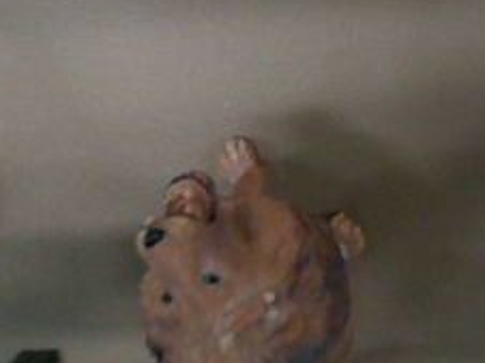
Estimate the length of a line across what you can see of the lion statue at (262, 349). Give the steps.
Real span ≈ 3.2 cm
Edges: (144, 339), (345, 357)
Apparent span = √((345 - 144)² + (357 - 339)²) = 202 px
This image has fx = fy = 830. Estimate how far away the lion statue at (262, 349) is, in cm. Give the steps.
Distance = focal length · real span / apparent span = 830 · 3.2 / 202 = 13.1 cm
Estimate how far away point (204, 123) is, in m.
0.19
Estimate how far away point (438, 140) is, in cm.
18.7
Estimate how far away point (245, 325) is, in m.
0.12
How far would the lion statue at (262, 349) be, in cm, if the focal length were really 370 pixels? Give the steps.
Distance = focal length · real span / apparent span = 370 · 3.2 / 202 = 5.9 cm
